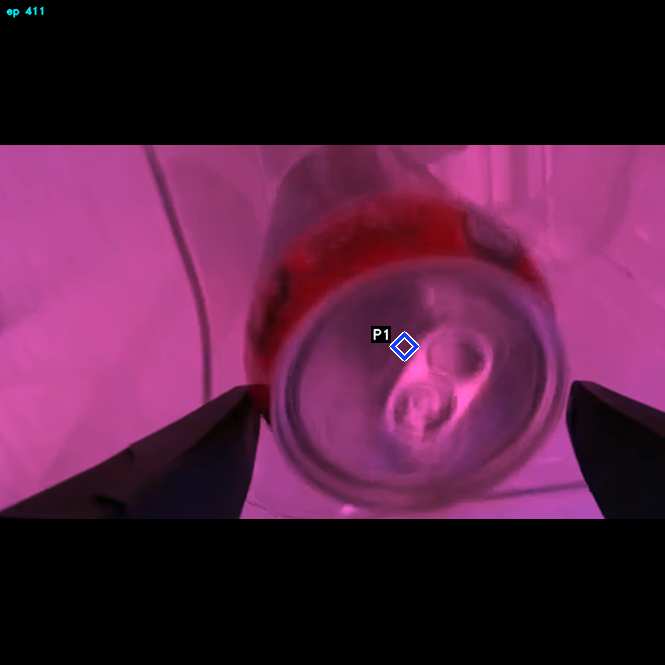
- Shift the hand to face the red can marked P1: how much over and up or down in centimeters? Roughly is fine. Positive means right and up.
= +0, +2
